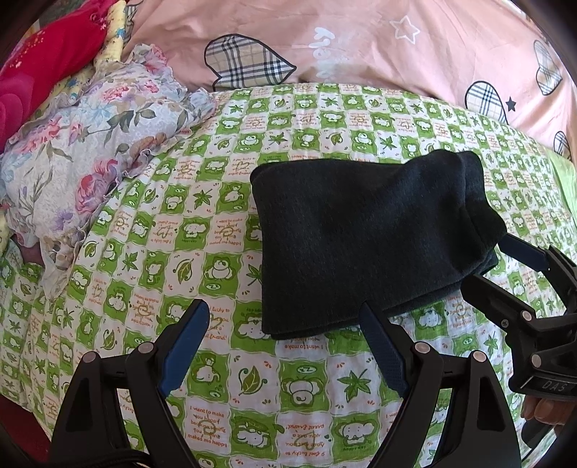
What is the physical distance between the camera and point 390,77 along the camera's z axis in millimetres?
294

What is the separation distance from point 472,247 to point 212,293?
23.7 cm

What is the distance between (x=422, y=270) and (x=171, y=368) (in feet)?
0.530

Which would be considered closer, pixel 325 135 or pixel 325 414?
pixel 325 414

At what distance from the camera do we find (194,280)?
20.3cm

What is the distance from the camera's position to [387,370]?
0.073 metres

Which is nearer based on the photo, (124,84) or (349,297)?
(349,297)

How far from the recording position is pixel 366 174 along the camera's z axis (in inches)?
6.69

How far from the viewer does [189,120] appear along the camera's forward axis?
33.1cm

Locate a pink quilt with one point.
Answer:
(397, 43)

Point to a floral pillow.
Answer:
(90, 151)

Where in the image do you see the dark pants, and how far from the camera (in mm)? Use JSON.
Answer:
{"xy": [368, 238], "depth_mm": 151}

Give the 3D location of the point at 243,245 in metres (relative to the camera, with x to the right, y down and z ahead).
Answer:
(-0.040, 0.003, 0.219)

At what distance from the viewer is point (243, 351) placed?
0.542 feet

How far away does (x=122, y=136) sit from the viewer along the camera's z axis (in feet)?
0.814

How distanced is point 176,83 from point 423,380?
56.9cm

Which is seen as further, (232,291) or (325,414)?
(232,291)

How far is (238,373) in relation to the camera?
0.507 feet

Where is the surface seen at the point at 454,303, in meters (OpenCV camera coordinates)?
(0.170, 0.061, 0.167)

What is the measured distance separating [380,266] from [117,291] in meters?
0.261
